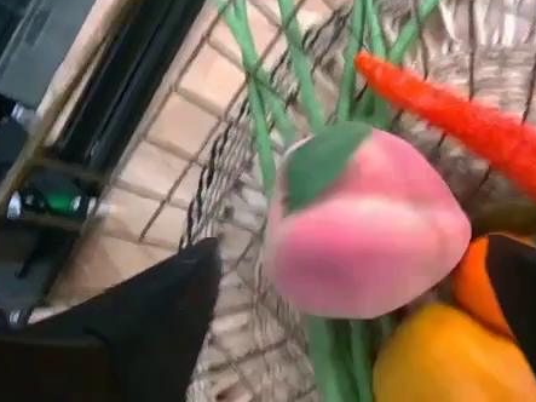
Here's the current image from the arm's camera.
(1) How far ahead of the fingertips, along the gripper's axis, is the red-orange carrot at (496, 130)? Roughly is fine.
Solution: Around 6 cm
(2) To have my jaws aim straight at the red-orange carrot at (496, 130), which way in my camera view: up or down?
Solution: Up
(3) The gripper must shift which way to line up with the red-orange carrot at (496, 130), left or right?
Solution: Right
